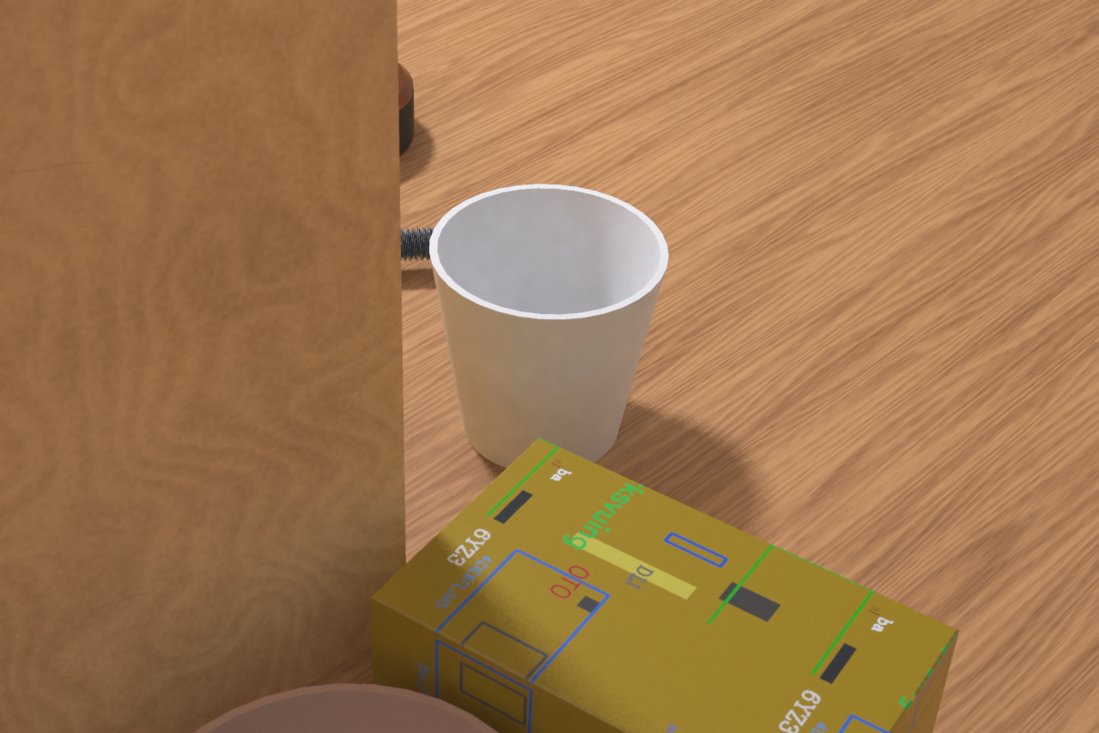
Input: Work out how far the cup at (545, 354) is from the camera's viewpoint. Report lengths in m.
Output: 0.641
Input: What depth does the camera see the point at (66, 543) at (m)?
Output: 0.494
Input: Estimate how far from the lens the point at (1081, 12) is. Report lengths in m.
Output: 1.031
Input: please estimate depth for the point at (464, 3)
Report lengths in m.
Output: 1.010
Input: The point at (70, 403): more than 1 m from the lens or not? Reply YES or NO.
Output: NO
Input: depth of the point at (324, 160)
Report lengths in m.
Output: 0.485
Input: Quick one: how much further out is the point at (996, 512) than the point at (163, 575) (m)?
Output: 0.157
